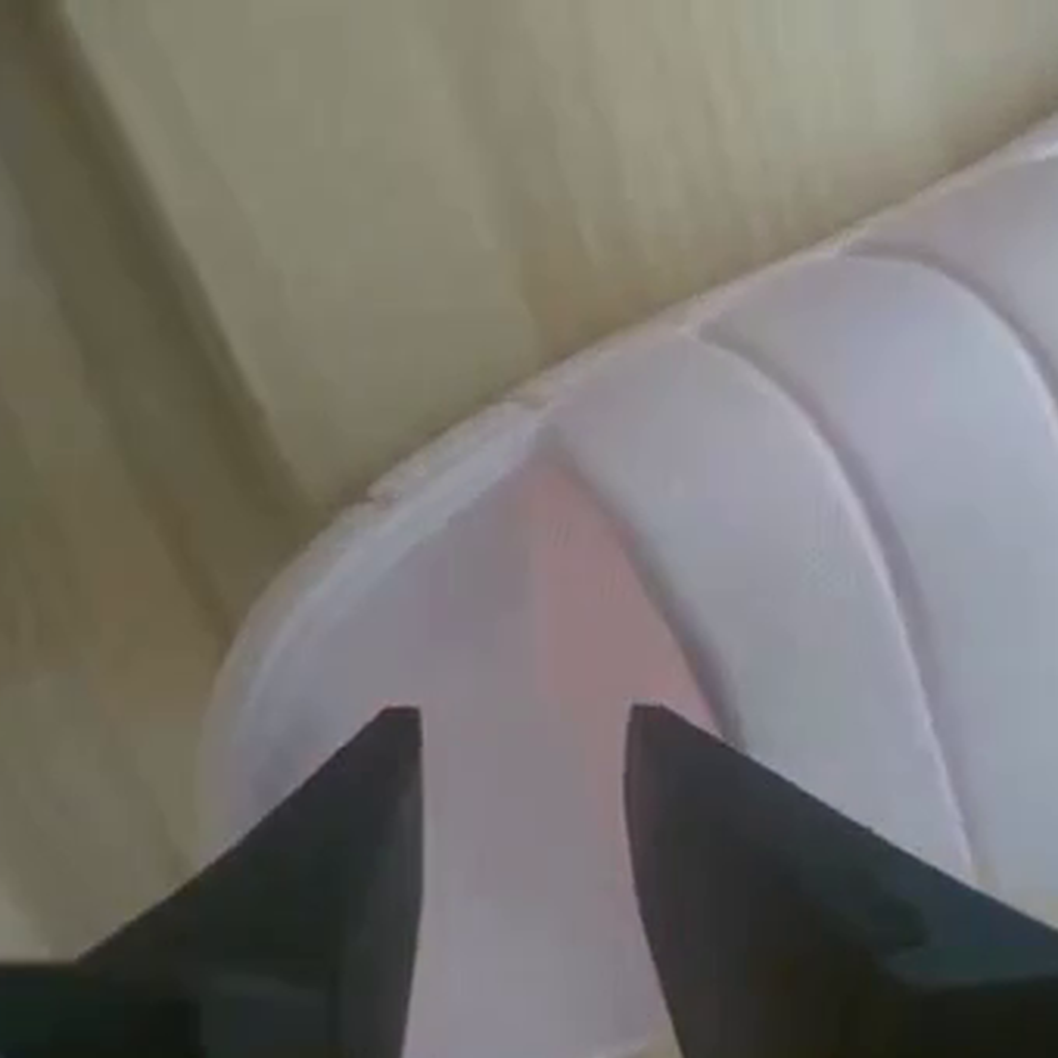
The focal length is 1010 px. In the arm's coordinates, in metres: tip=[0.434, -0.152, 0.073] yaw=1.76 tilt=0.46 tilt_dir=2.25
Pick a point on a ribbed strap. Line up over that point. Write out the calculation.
Ribbed strap: pixel (916, 496)
Spot straight below the gripper: (497, 711)
Offset right in the picture ≈ 0.034 m
Offset up in the picture ≈ 0.027 m
Picture right, in the arm's axes = (cos(yaw), sin(yaw)) = (cos(1.76), sin(1.76)) = (-0.188, 0.982)
Picture up, in the arm's axes = (-sin(yaw), cos(yaw)) = (-0.982, -0.188)
Move = offset right × picture right + offset up × picture up = 0.034 × (-0.188, 0.982) + 0.027 × (-0.982, -0.188) = (-0.033, 0.028) m
Target = tip + move = (0.434, -0.152) + (-0.033, 0.028) = (0.401, -0.124) m
Distance to move = √((-0.033)² + 0.028²) = 0.043 m
Lined up already (within 0.02 m)? 0.043 ≥ 0.02, so no
